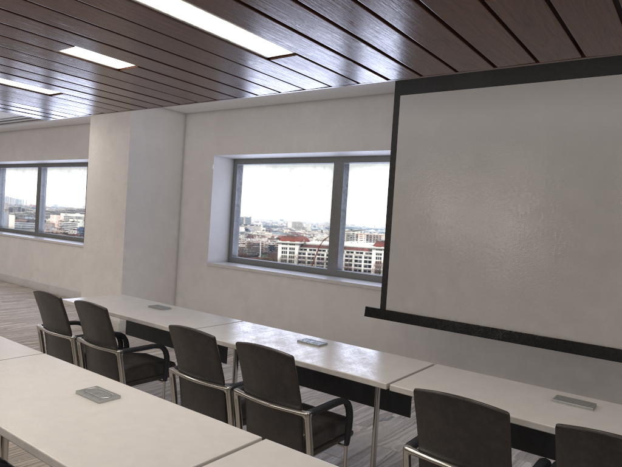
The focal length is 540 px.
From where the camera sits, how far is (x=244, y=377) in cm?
279

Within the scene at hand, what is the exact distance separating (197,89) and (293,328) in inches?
128

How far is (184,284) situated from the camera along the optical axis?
7.42 meters

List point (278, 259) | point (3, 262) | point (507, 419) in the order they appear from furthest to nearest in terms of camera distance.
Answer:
point (3, 262), point (278, 259), point (507, 419)

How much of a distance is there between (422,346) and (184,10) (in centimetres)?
395

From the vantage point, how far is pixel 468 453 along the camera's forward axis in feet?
6.77

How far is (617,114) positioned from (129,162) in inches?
211

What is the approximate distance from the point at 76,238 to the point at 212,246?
385 cm

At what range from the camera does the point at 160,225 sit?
285 inches

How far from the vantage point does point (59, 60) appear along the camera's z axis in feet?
11.1

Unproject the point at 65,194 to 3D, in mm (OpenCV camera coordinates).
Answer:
(-4581, -737, 10068)

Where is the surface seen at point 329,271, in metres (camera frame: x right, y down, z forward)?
(0.22, 0.45, 6.45)

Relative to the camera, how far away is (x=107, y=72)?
3609 mm

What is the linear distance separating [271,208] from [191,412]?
5.08 meters

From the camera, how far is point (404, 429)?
416 cm

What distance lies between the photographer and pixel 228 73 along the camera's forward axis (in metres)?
3.47

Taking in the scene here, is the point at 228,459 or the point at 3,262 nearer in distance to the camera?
the point at 228,459

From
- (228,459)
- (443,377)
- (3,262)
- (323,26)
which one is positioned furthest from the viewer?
(3,262)

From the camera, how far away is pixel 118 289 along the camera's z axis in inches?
270

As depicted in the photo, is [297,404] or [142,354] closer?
[297,404]

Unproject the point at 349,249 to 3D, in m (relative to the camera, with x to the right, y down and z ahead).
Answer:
(0.45, 0.18, 6.35)

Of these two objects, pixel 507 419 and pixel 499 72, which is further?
pixel 499 72

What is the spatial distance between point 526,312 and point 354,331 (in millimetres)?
2084
